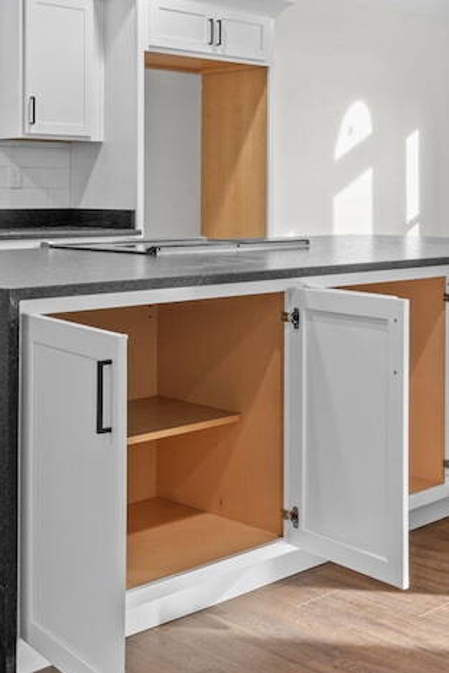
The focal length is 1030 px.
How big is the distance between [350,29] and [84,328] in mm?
5807

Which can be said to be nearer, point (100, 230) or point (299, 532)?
point (299, 532)

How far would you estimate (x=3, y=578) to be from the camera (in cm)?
218

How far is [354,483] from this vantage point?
8.50 feet

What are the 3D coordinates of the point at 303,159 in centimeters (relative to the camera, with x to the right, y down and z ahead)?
(54, -121, 699)

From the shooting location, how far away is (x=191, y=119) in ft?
20.1

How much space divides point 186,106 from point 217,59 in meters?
0.62

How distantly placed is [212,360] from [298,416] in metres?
0.34

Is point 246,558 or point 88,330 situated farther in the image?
point 246,558

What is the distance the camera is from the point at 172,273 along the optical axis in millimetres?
2365

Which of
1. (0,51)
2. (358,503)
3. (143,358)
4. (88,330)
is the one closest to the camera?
(88,330)

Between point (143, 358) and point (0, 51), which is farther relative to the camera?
point (0, 51)

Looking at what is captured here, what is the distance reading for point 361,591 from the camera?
2862 mm

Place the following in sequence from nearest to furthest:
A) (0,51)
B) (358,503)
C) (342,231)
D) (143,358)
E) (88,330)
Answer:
(88,330)
(358,503)
(143,358)
(0,51)
(342,231)

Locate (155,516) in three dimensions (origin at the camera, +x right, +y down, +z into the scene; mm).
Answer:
(-190, 494, 2996)

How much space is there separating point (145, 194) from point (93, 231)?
34.3 inches

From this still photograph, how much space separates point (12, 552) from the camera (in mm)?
2173

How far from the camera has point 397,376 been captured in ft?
7.94

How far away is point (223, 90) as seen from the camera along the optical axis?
6003 millimetres

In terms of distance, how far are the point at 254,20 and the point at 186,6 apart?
52cm

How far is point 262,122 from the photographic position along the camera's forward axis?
5816 millimetres

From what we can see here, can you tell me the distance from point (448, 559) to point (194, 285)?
127 cm

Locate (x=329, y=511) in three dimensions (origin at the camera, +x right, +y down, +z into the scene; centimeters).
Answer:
(27, 44, 267)
